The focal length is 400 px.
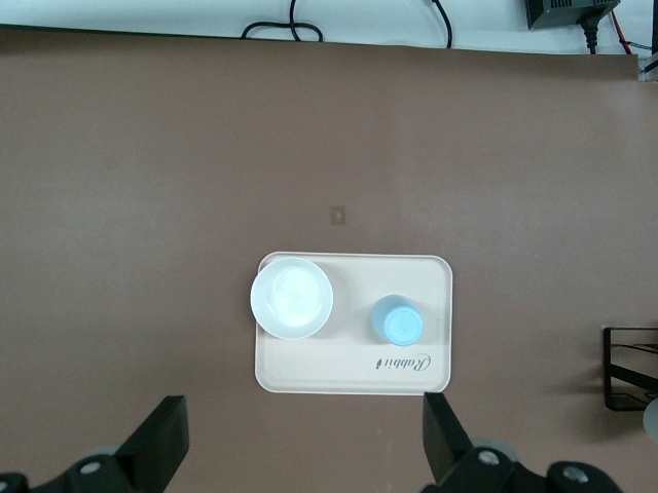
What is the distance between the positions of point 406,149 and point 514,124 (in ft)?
0.598

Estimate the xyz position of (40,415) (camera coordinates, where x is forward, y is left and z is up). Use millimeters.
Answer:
(619, 457, -258)

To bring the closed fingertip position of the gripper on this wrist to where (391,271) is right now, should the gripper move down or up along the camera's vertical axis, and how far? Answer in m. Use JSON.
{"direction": "up", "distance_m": 0.029}

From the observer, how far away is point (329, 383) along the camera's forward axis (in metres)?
0.626

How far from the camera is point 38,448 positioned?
2.024 ft

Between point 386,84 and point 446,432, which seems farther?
point 386,84

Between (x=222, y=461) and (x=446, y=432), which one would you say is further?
(x=222, y=461)

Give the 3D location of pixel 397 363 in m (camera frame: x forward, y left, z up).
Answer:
(0.629, -0.103, -0.177)

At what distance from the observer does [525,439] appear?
629mm

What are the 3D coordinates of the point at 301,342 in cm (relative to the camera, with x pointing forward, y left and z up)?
(62.8, 4.8, -14.4)

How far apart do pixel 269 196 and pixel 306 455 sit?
0.413 meters

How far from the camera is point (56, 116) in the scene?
0.635m

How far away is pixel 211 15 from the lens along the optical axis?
0.648 m

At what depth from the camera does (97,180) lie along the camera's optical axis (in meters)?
0.633

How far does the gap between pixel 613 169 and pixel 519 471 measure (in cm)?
70.7

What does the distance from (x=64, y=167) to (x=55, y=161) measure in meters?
0.018

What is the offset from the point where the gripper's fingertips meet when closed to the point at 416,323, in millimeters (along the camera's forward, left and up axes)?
(382, -126, -37)

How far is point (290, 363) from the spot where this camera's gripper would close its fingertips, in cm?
48.0

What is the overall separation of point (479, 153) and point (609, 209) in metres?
0.231

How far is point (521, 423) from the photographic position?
24.79 inches

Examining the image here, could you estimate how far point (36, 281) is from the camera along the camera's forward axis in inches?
24.64

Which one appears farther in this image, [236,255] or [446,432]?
[236,255]

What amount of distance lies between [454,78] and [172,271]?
55.2cm

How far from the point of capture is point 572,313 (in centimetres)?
63.7

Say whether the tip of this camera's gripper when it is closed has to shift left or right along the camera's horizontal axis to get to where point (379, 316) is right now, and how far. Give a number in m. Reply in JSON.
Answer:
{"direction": "right", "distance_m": 0.080}
